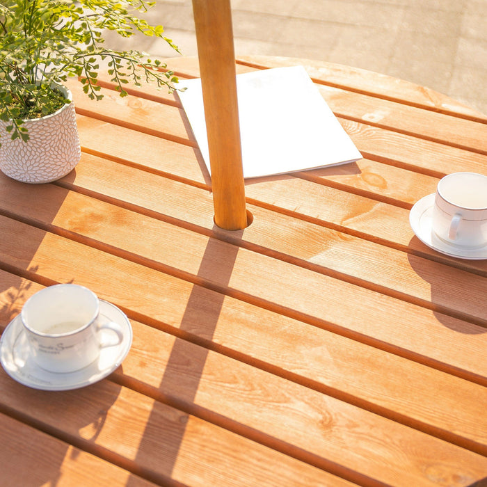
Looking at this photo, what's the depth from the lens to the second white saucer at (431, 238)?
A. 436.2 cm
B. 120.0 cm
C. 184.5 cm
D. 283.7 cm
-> B
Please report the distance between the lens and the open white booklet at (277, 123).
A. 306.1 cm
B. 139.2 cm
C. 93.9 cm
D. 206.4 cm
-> B
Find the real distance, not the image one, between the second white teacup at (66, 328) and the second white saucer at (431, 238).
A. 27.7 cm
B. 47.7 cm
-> B
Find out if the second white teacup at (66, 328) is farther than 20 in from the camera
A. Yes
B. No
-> A
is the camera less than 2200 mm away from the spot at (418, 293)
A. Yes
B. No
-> A
